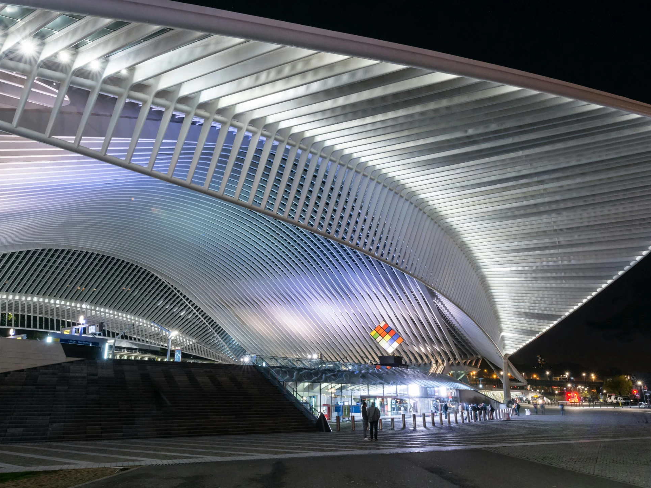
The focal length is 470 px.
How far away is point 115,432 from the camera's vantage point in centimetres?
1517

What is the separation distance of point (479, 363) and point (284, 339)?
871 inches

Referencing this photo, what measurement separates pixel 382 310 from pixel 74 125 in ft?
101

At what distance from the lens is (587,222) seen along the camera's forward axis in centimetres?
2418

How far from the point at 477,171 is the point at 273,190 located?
13522 mm

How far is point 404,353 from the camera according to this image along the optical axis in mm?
44302

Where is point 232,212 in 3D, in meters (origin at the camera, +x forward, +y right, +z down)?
(33.42, -6.66, -2.25)

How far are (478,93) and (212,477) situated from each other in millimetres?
10739

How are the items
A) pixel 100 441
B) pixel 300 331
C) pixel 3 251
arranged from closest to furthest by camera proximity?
pixel 100 441 → pixel 3 251 → pixel 300 331

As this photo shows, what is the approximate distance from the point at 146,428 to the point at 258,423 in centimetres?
441

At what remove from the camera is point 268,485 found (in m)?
7.33

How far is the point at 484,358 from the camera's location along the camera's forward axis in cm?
5148

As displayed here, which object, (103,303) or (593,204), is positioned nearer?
(593,204)

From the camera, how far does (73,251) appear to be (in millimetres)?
41081

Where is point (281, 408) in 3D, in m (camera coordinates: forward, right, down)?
(20.52, -1.94, 7.17)

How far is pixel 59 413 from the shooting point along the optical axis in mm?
15447

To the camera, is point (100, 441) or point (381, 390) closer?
point (100, 441)

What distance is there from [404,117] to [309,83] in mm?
3984

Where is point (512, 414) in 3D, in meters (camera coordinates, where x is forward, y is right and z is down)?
(37.68, 14.42, 13.23)

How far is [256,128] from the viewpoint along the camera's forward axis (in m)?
13.6

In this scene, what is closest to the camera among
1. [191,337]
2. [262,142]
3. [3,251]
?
[262,142]

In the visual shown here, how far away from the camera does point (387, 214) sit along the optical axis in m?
20.9

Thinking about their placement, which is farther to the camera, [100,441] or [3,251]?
[3,251]
